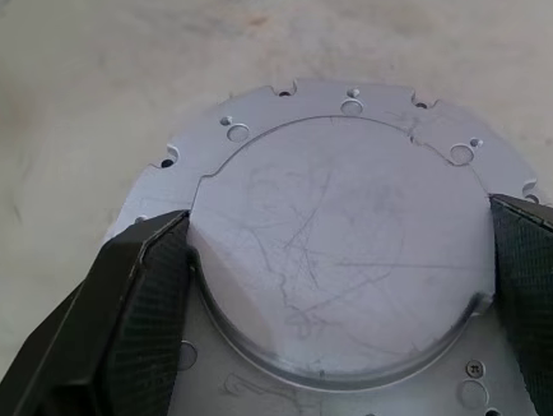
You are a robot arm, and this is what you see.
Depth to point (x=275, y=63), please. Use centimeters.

17.2cm.

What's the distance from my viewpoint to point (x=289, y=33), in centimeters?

18.0cm.

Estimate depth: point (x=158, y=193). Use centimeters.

10.6cm.

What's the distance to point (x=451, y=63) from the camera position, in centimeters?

16.6cm.

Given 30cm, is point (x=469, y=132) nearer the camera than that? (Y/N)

Y.

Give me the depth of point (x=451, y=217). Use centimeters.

9.6cm.

